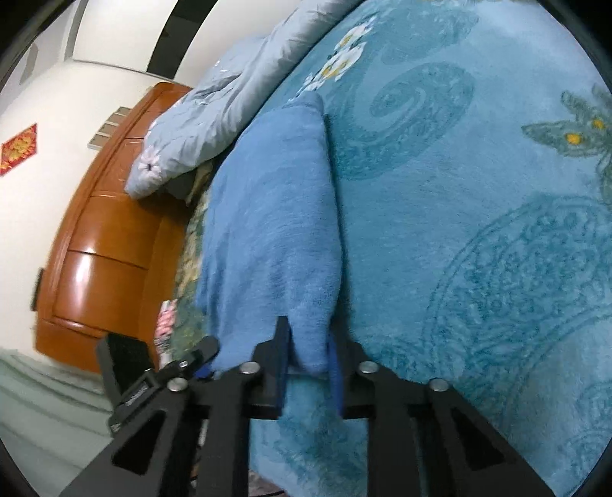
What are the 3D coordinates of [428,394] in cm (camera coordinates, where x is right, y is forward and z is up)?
(4.3, 6.3, -4.5)

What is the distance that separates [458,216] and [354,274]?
0.07m

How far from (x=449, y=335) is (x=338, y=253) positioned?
0.07 metres

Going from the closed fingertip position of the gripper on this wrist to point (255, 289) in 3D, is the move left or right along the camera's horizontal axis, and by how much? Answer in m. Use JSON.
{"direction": "left", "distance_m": 0.032}

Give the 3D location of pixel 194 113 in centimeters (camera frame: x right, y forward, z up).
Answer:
(-39.6, 64.8, 53.6)

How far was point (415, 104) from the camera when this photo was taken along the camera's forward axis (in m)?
0.12

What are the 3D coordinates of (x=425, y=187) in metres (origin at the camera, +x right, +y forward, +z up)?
(0.063, 0.107, 0.040)

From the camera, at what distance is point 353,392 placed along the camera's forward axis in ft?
0.23

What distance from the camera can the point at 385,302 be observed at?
0.370ft

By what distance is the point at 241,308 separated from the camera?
15.4cm

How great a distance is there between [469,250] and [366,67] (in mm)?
228

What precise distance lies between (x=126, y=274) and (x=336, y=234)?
88.2 centimetres

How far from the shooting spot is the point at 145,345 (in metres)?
0.25

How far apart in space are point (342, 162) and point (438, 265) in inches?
4.56

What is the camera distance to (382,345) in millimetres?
107

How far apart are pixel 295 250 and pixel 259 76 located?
548 mm

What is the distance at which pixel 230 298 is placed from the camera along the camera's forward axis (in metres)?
0.16

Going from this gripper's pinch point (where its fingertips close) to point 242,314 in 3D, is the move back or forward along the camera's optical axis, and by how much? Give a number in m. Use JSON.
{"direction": "forward", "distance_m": 0.025}

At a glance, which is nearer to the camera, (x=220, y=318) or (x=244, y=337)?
(x=244, y=337)

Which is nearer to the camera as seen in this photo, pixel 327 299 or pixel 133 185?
pixel 327 299

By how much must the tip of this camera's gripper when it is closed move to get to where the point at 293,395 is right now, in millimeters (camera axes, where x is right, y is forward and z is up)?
(-9, 20, -59)

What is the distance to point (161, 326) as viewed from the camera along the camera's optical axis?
0.66m

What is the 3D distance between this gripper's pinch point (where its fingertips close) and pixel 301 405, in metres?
0.06

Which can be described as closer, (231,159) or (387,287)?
(387,287)

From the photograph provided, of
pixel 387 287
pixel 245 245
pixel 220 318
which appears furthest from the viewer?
pixel 220 318

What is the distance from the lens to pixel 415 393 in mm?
66

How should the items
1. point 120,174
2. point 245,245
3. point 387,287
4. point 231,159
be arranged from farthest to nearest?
point 120,174, point 231,159, point 245,245, point 387,287
